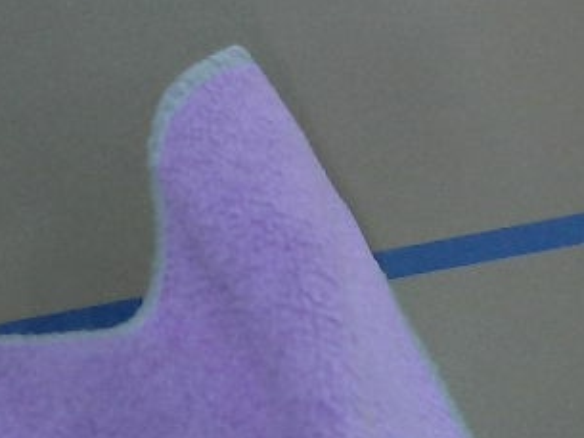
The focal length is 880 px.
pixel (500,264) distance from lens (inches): 12.6
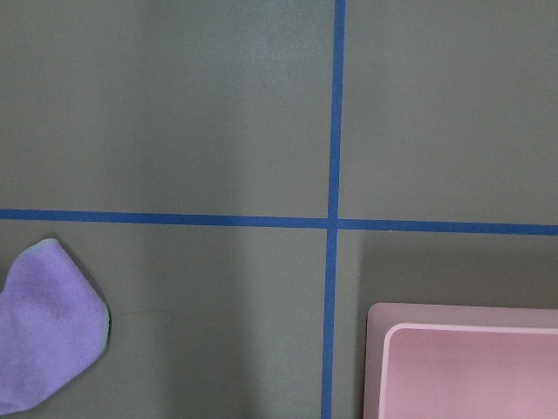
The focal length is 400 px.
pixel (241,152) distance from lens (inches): 15.5
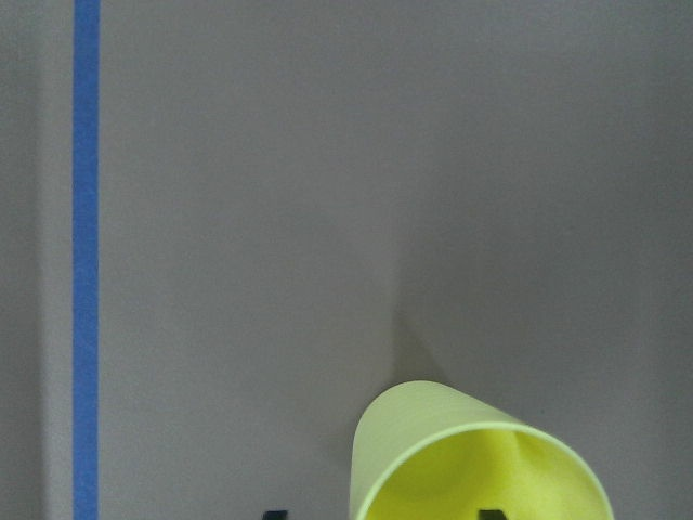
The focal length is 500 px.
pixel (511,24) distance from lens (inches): 8.6
